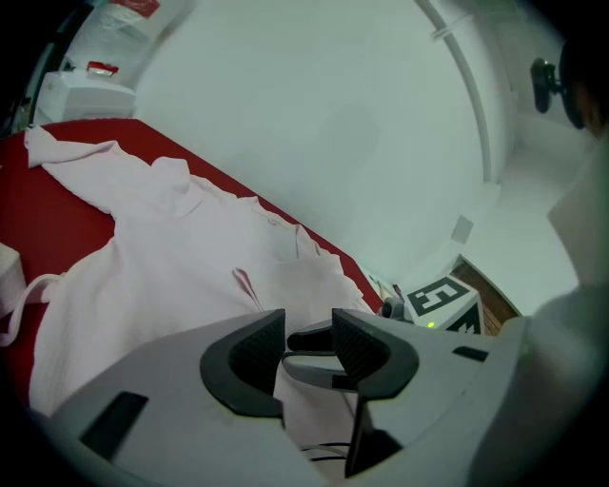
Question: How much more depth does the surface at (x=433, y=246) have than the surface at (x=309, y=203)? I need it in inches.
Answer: 16.9

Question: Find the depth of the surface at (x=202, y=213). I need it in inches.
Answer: 8.0

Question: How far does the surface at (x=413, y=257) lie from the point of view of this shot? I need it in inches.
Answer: 39.0

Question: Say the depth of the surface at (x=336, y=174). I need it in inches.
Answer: 21.0

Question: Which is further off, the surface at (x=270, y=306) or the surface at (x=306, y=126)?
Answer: surface at (x=306, y=126)

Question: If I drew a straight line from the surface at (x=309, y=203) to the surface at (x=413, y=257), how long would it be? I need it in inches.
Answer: 38.0

